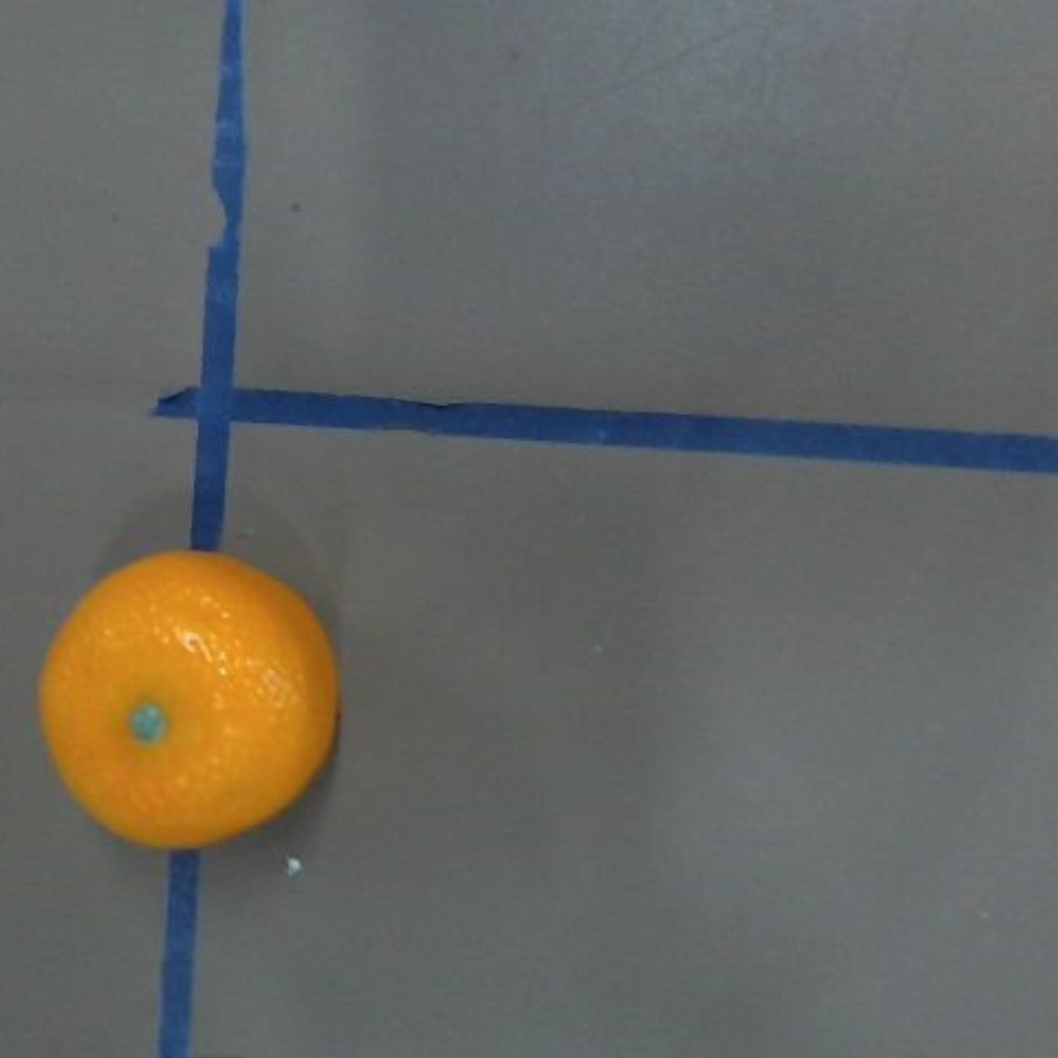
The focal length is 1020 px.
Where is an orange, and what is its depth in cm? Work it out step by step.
Pixel: (188, 684)
Endpoints: (55, 763), (321, 630)
Size in the image = √((321 - 55)² + (763 - 630)²) = 297 px
True size ≈ 7.4 cm
Depth = focal length × true size / size in the image = 1020 × 7.4 / 297 = 25.4 cm
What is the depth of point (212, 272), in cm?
29.9
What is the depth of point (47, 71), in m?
0.30
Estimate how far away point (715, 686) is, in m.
0.28
